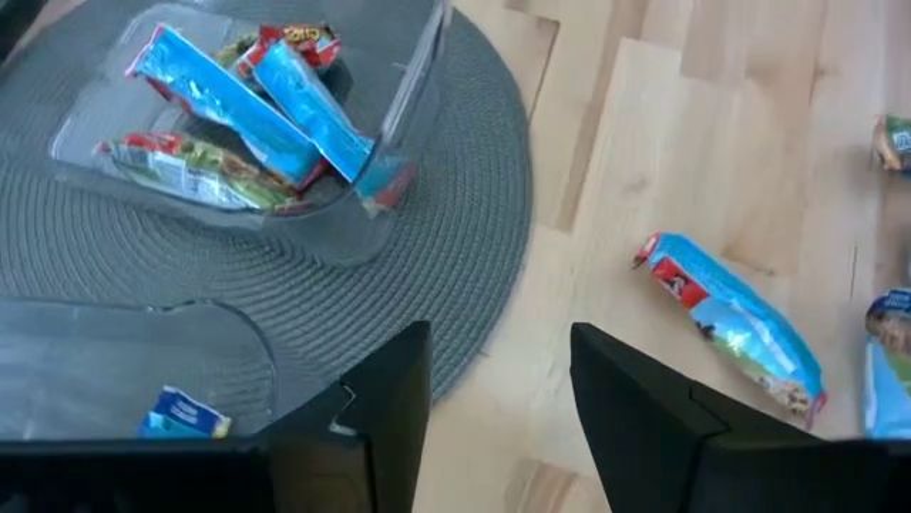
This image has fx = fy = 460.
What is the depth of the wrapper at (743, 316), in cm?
24.0
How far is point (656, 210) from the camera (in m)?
0.283
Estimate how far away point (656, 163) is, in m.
0.293
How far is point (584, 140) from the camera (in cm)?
29.8
